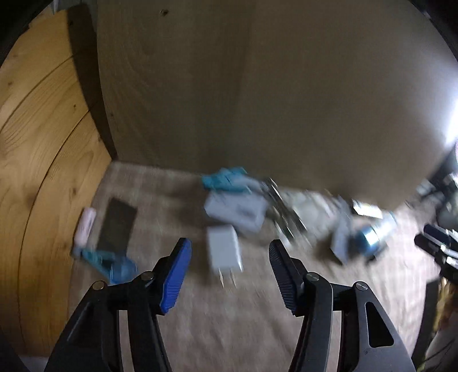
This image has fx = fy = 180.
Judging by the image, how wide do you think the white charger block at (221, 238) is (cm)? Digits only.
3.4
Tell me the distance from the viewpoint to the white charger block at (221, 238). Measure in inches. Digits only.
7.5
